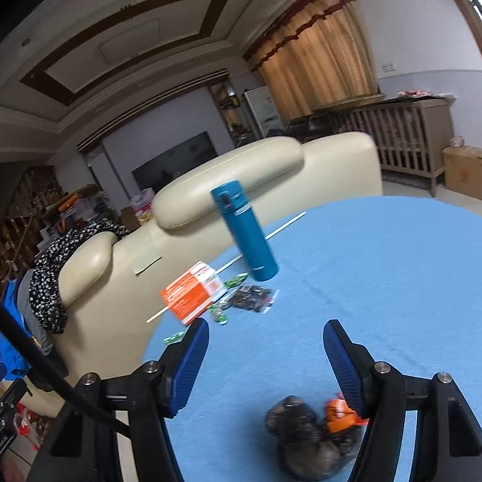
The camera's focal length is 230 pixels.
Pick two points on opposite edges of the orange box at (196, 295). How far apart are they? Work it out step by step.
Real size ≈ 8.4 cm
Edges: (180, 276), (207, 307)
Size in the image = √((207 − 180)² + (307 − 276)²) = 41 px
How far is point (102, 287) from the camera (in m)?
0.58
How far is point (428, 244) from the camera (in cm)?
36.1
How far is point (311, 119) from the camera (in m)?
2.81
